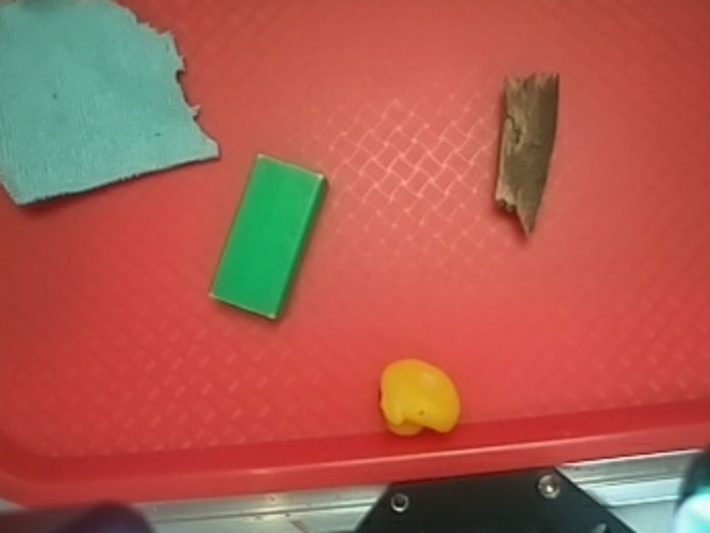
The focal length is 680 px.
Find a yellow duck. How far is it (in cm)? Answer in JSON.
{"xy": [420, 396], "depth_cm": 26.0}
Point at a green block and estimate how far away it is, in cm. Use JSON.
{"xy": [266, 237], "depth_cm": 26.9}
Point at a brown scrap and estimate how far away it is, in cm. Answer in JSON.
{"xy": [525, 149], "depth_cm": 27.3}
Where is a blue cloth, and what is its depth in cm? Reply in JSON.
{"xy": [56, 87], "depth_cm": 27.5}
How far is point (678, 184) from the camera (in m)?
0.282
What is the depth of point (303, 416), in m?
0.275
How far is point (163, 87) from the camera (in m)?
0.279
